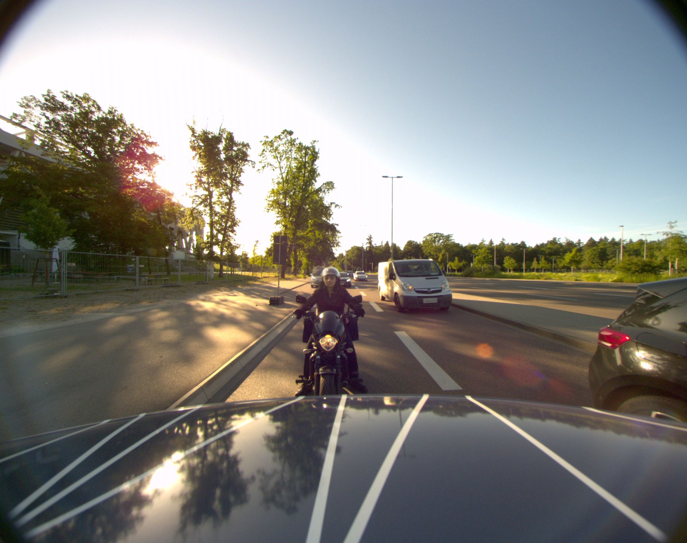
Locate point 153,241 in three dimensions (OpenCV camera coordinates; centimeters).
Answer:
(-1939, -335, 2447)

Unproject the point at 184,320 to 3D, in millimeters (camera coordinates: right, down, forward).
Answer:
(-4885, 1415, 7369)

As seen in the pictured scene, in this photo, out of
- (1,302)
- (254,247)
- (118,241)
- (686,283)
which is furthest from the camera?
(254,247)

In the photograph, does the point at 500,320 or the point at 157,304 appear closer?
the point at 500,320

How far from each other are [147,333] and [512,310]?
10924 millimetres

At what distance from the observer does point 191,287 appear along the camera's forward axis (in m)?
18.1

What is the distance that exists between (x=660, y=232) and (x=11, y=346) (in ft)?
192

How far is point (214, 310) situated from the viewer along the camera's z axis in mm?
9164

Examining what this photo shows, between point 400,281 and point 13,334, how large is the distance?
1016cm

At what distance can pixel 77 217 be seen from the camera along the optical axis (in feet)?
74.5

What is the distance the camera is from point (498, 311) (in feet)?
26.9

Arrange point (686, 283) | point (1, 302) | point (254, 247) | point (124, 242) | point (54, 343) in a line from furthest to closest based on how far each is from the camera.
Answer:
point (254, 247)
point (124, 242)
point (686, 283)
point (1, 302)
point (54, 343)

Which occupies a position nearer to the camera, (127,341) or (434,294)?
(127,341)

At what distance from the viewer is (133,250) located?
28118 millimetres

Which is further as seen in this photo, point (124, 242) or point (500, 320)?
point (124, 242)

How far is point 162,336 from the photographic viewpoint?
564 cm

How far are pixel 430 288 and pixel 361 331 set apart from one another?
6158 millimetres

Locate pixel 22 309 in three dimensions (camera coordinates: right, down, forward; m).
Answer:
(-10.89, 1.19, 8.16)

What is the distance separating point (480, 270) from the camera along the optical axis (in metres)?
45.4

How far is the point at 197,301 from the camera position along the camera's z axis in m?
11.6

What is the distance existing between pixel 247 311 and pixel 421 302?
6420 millimetres

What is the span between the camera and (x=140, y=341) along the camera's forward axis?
5237mm

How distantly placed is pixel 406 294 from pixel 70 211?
101 ft
